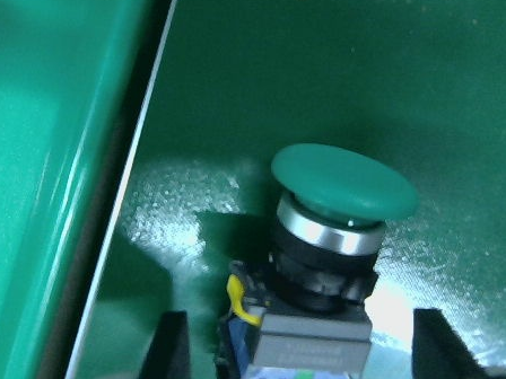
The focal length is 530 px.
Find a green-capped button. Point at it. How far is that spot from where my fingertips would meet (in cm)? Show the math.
Where the fingertips would meet: at (298, 334), depth: about 16.0 cm
Green-capped button: at (343, 185), depth: about 13.1 cm
Forward = object depth - fingertip depth = 13.1 - 16.0 = -2.9 cm
Right of the fingertips: about 0.9 cm
Down from the fingertips: about -4.8 cm
Distance = sqrt(forward^2 + right^2 + down^2) = sqrt((-2.9)^2 + 0.9^2 + (-4.8)^2) = 5.7 cm
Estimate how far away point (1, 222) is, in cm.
20.6
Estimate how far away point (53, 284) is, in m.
0.19
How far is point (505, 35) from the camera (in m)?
0.15
